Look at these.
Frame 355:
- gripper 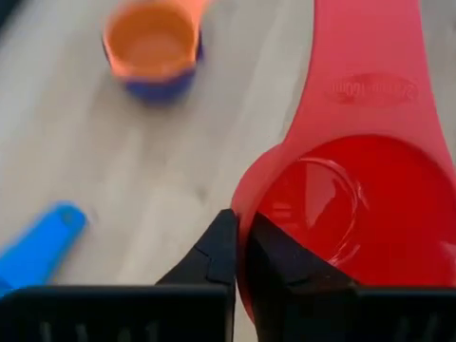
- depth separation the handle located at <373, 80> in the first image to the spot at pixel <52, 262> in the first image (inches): 6
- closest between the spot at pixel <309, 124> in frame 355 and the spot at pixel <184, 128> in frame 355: spot at pixel <309, 124> in frame 355
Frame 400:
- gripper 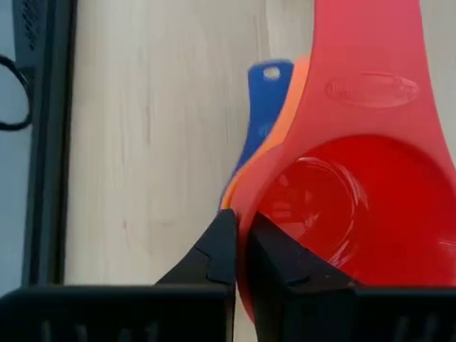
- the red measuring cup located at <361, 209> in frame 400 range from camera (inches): 5
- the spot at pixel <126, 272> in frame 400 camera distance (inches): 8
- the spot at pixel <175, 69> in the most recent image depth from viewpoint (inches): 9
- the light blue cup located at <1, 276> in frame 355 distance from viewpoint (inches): 9
